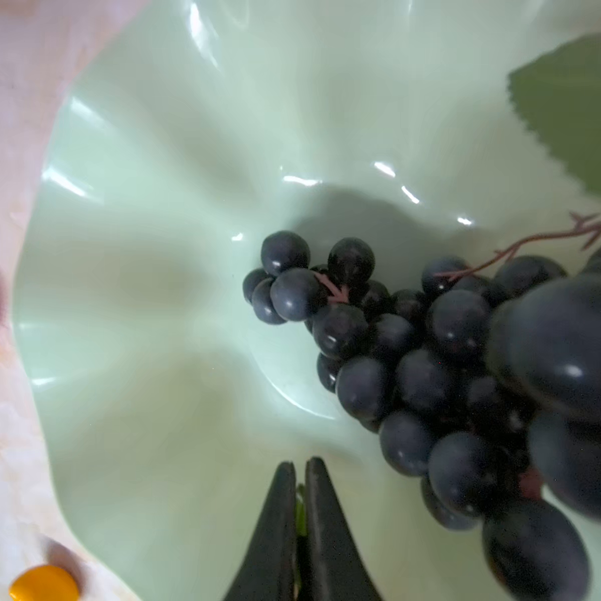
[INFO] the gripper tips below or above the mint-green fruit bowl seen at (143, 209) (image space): Below
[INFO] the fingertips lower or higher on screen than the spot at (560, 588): Higher
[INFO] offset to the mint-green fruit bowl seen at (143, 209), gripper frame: Left 6.3 cm / up 5.1 cm / forward 7.8 cm
